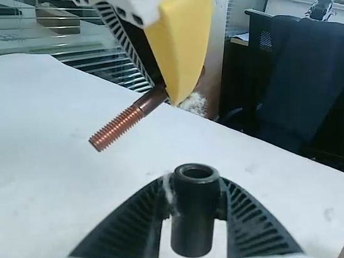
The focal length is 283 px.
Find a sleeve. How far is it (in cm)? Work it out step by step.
Position in the image: (194, 205)
Edges: (186, 256), (195, 163)
Span in the image = √((195 - 186)² + (256 - 163)²) = 93 px
Physical span ≈ 4.0 cm
Distance = focal length × physical span / span in the image = 283 × 4.0 / 93 = 12.2 cm
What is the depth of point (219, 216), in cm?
12.1
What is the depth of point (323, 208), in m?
0.33
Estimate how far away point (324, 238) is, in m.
0.29
